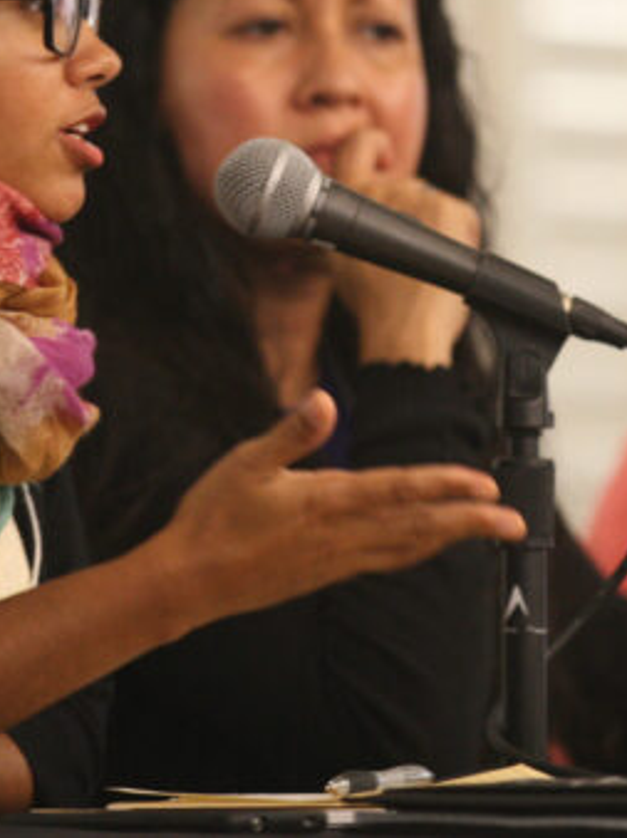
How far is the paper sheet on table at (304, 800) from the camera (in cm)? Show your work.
Opposite edges: (105, 808), (544, 775)
True size ≈ 22.1 cm
Apparent size = √((544 - 105)² + (808 - 775)²) = 440 px
Focal length ≈ 11660 px
Depth = focal length · true size / apparent size = 11660 · 22.1 / 440 = 585.7 cm
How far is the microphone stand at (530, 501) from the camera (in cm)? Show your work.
Opposite edges: (524, 327), (530, 760)
True size ≈ 22.5 cm
Apparent size = √((530 - 524)² + (760 - 327)²) = 433 px
Depth = focal length · true size / apparent size = 11660 · 22.5 / 433 = 605.9 cm
